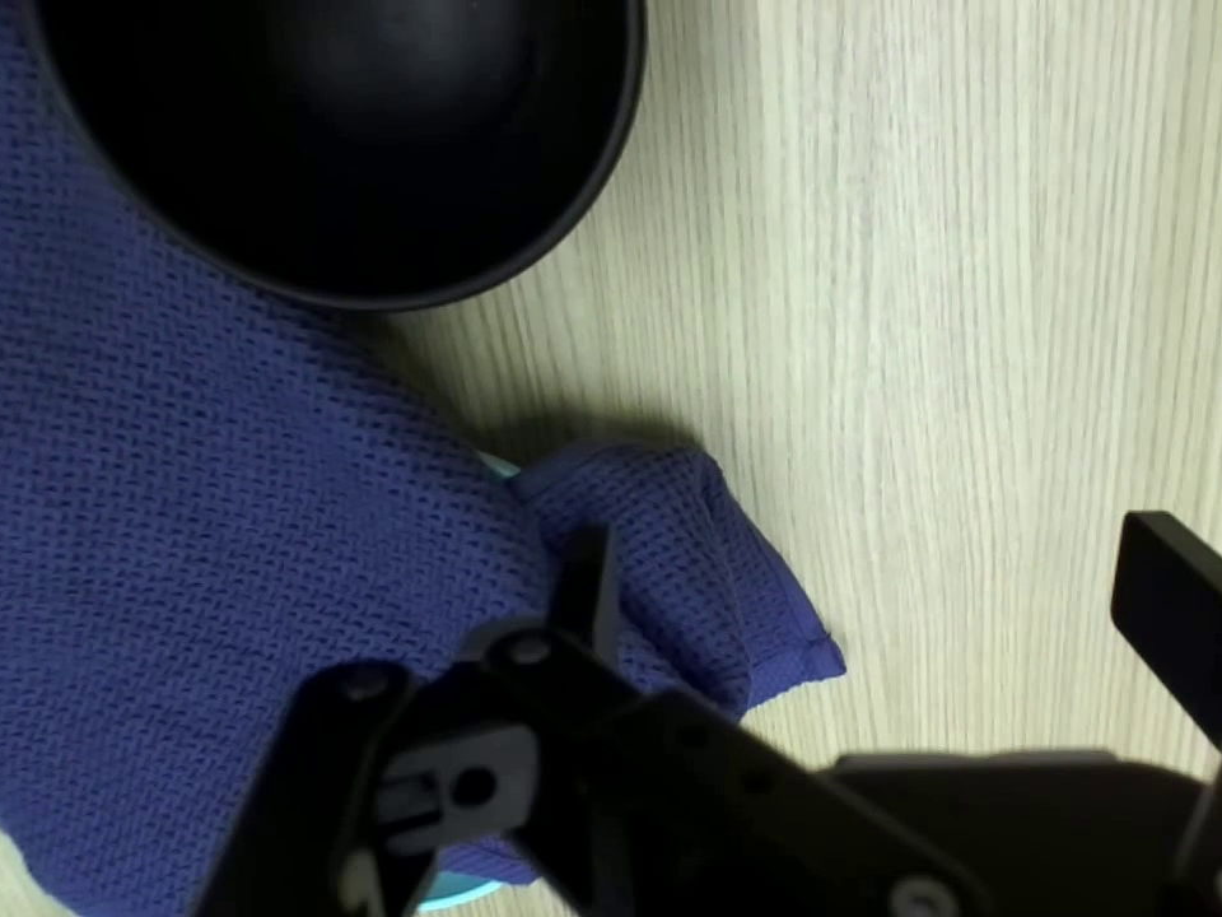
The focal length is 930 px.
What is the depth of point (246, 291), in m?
0.224
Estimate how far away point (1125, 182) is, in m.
0.279
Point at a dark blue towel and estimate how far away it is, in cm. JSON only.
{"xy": [222, 524], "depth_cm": 25.7}
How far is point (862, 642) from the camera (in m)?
0.341
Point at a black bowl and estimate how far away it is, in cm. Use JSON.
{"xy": [363, 142], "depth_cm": 24.5}
